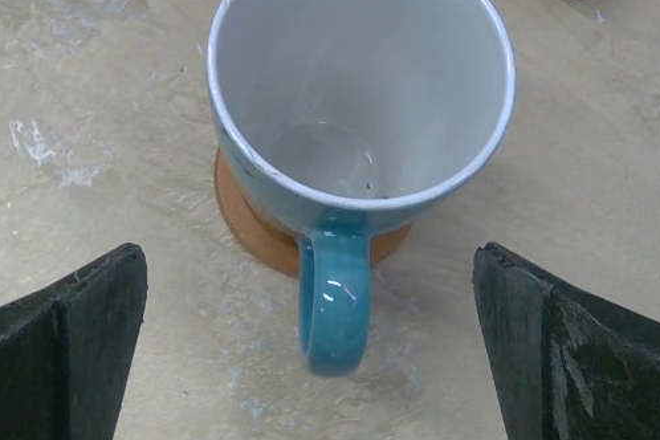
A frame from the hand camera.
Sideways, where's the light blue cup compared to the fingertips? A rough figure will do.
2 centimeters to the right.
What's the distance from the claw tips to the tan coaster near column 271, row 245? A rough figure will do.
Approx. 9 centimeters.
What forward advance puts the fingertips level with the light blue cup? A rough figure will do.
Approx. 8 centimeters.
